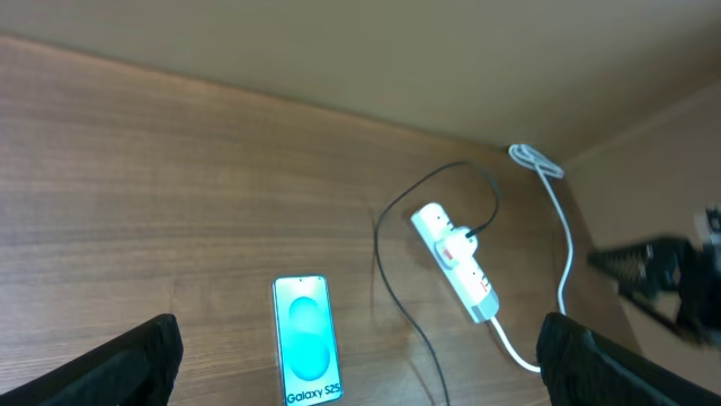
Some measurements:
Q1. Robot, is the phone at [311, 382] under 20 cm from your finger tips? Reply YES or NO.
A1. NO

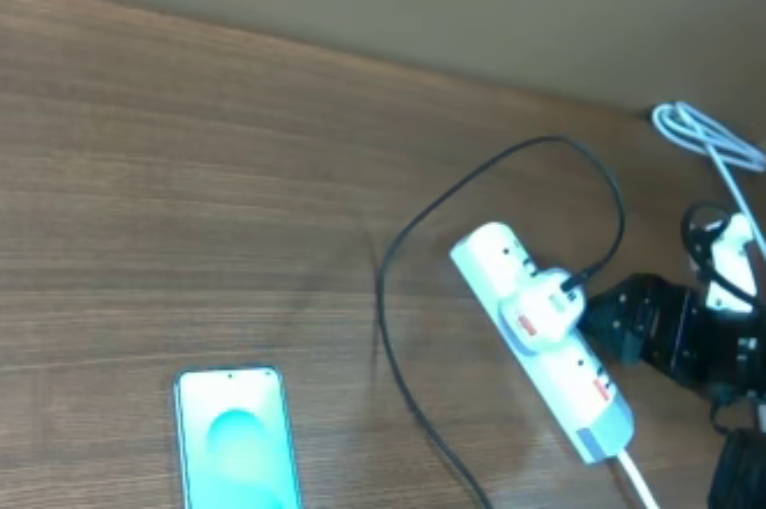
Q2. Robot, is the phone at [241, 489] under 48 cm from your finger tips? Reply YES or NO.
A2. YES

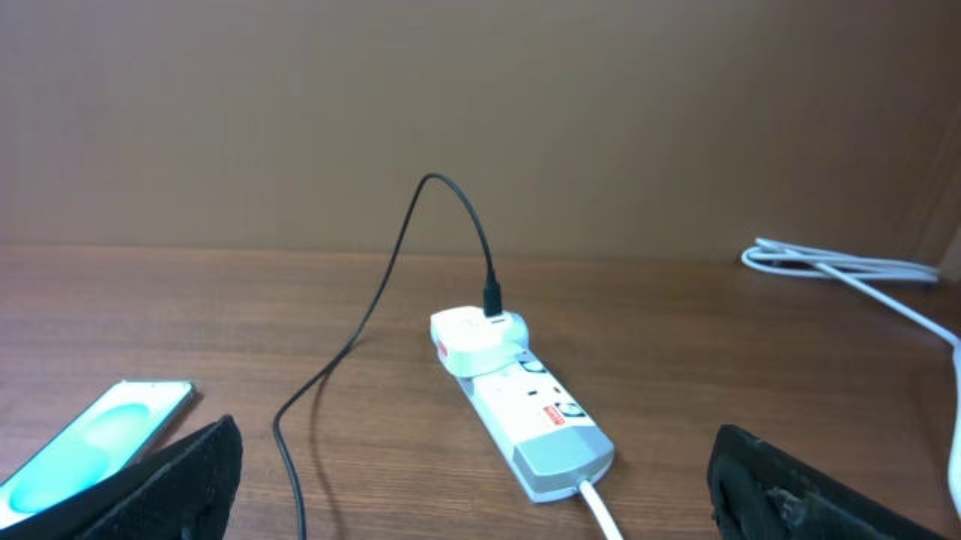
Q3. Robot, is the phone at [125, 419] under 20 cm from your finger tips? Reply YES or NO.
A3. NO

